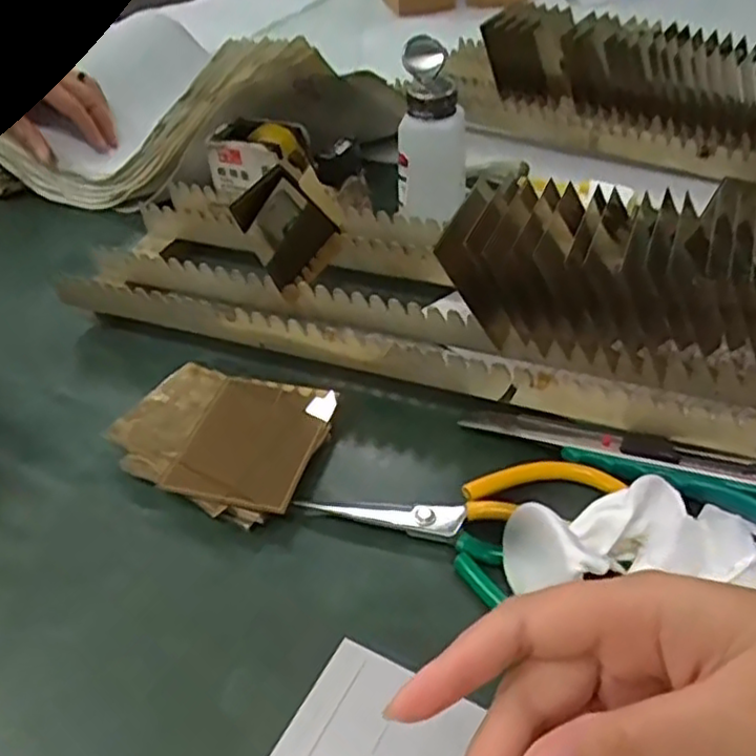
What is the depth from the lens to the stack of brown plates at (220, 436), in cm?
44.6
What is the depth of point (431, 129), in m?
0.558
